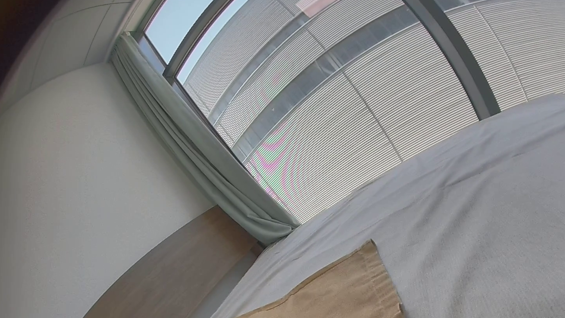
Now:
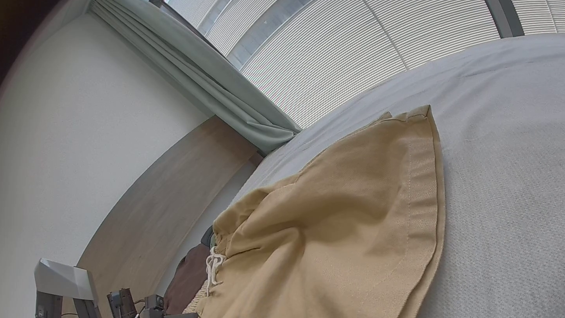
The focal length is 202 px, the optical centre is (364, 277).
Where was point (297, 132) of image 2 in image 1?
[295, 227]
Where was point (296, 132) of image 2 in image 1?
[293, 227]
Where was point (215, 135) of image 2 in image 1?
[217, 225]
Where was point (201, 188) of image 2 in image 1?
[199, 277]
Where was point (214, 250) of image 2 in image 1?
out of view
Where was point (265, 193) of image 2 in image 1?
out of view
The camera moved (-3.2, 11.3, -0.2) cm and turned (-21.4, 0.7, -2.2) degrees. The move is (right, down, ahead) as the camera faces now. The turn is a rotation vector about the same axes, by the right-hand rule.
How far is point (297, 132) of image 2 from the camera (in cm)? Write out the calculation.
Match in image 1: (295, 227)
Lens distortion: too large to triangulate
Estimated depth ≈ 105.7 cm
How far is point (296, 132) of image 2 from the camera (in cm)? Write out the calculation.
Match in image 1: (293, 227)
Lens distortion: too large to triangulate
Estimated depth ≈ 105.7 cm
